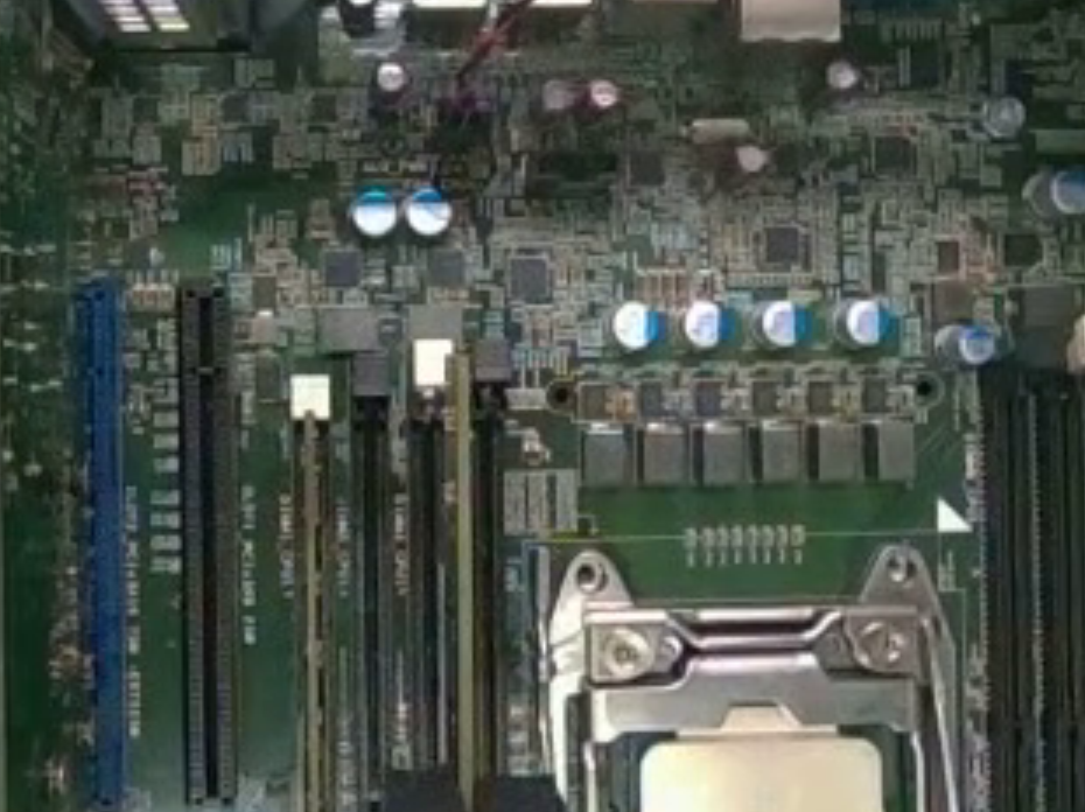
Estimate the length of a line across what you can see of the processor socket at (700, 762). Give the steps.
Actual size ~ 7.5 cm
Endpoints: (555, 769), (968, 750)
Size in pixels = sqrt((968 - 555)**2 + (769 - 750)**2) = 413 px
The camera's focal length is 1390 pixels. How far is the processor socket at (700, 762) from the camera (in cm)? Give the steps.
Depth = focal length * actual size / size in pixels = 1390 * 7.5 / 413 = 25.2 cm
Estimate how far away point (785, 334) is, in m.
0.244
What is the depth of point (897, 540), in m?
0.251
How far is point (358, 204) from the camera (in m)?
0.241
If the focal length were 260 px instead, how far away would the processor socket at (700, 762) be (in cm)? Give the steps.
Depth = focal length * actual size / size in pixels = 260 * 7.5 / 413 = 4.7 cm
